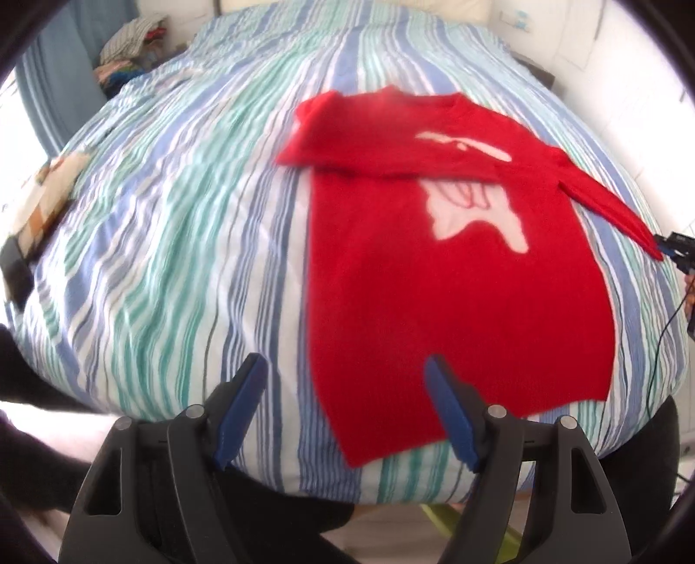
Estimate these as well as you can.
Q1. Say the depth of the point at (421, 469).
A1. 14.8 cm

Q2. distance from camera to the point at (398, 277)?
A2. 20.9 cm

Q3. How far is the point at (398, 277) located from the point at (181, 255)?
A3. 19.9 cm

Q4. At what distance from the camera does the point at (296, 330) appear?
A4. 19.1 cm

Q5. Estimate depth: the point at (289, 262).
A5. 21.7 cm

Q6. If I'm looking through this camera, how far away is the point at (292, 194)?
A6. 25.3 cm

Q7. I need to know if the point at (181, 255) is closer than 54 cm to the camera. (yes/no)
A7. yes

